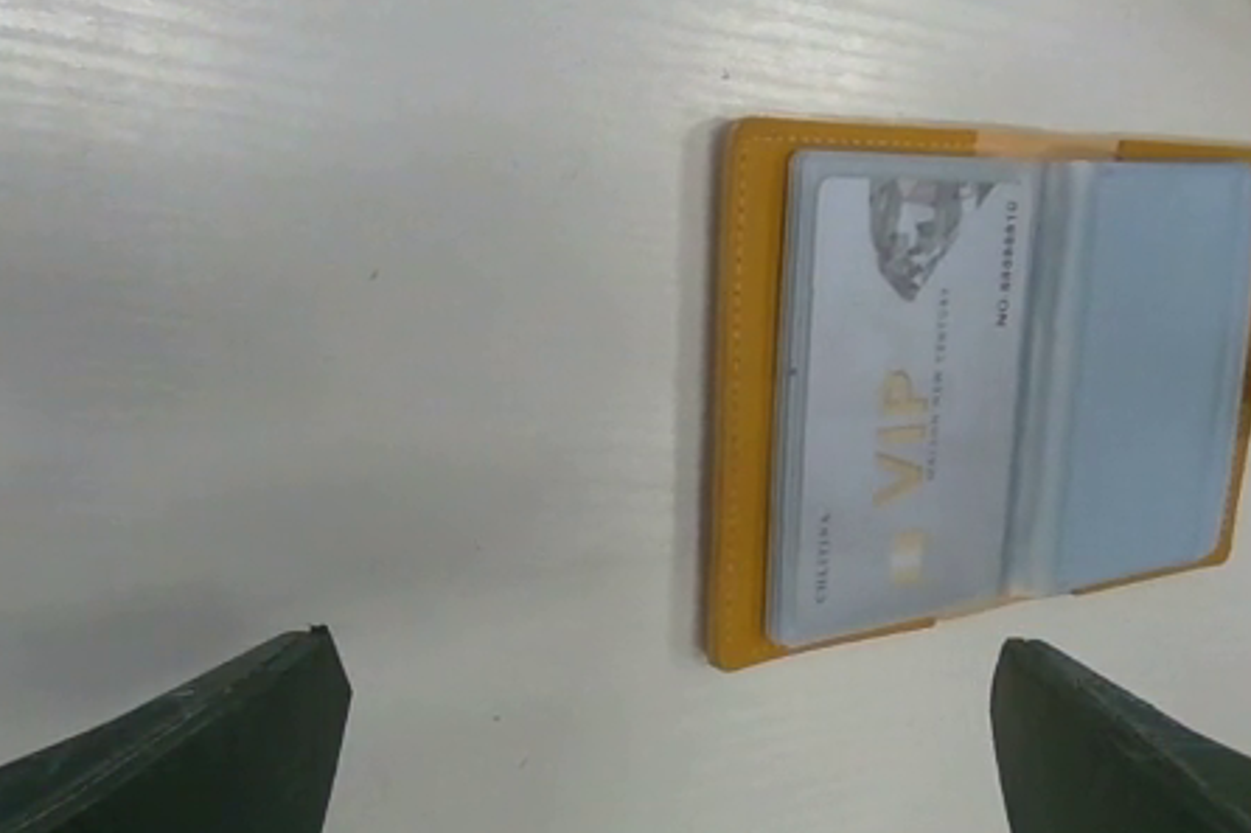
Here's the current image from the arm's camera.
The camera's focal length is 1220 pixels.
To back away from the silvery card at column 913, row 222, should the gripper move toward the left or right side of the image?
=> left
Suppose a robot must pull the silvery card at column 913, row 222, not push it, so it ends up further off-centre in the image. Which side of the silvery card at column 913, row 222 should the gripper hold, right or left?
=> right
